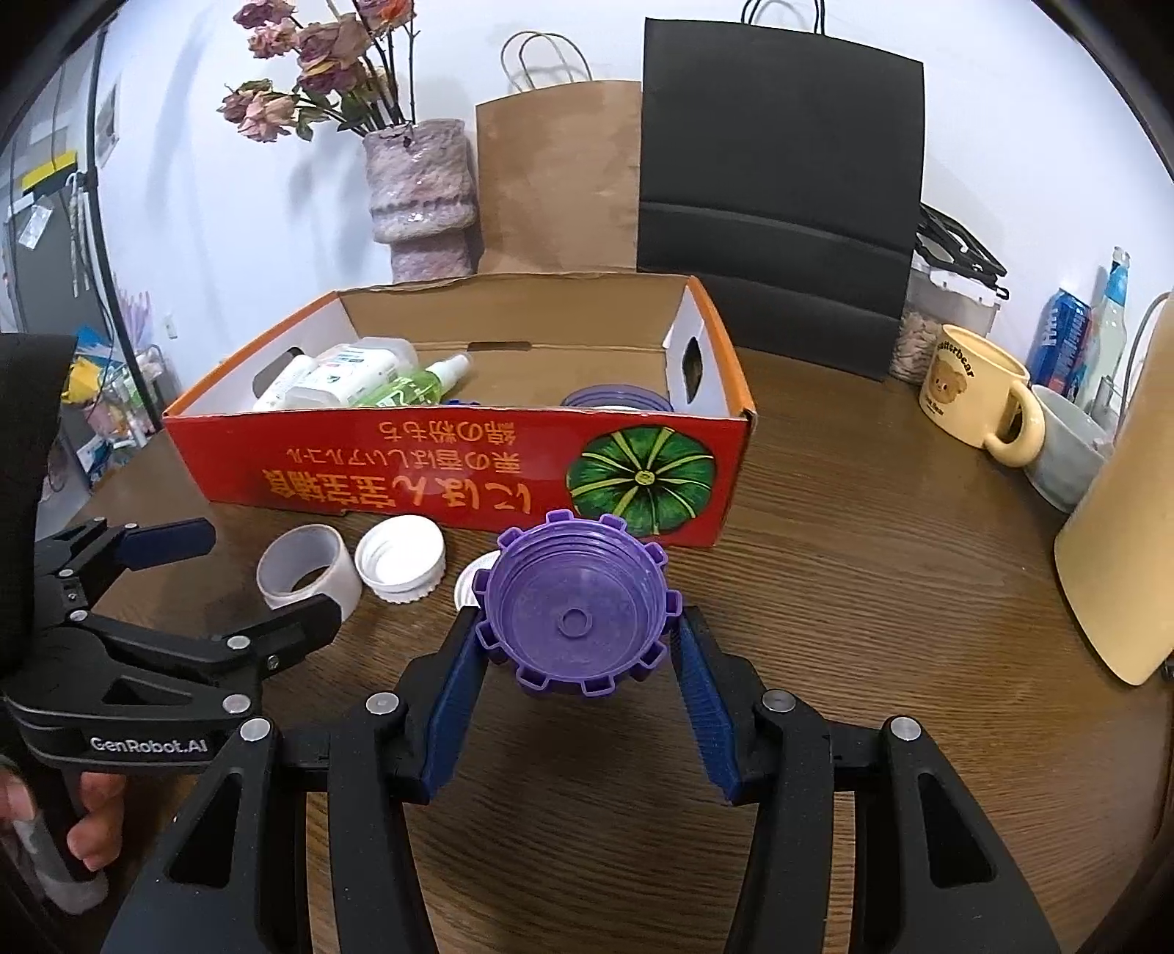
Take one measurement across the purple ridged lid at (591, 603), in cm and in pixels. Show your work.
Physical size ≈ 5.3 cm
Edges: (474, 593), (680, 612)
Size in the image = √((680 - 474)² + (612 - 593)²) = 207 px
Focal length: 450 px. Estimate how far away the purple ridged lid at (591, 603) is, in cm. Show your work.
Distance from the camera = focal length · physical size / size in the image = 450 · 5.3 / 207 = 11.5 cm
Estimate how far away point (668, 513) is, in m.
0.185
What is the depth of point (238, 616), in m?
0.166
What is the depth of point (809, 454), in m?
0.255
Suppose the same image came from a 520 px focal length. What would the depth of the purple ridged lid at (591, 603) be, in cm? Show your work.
Distance from the camera = focal length · physical size / size in the image = 520 · 5.3 / 207 = 13.3 cm
